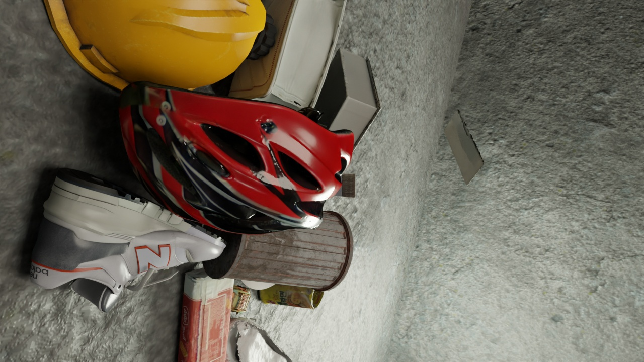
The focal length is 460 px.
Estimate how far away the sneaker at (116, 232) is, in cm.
50.8
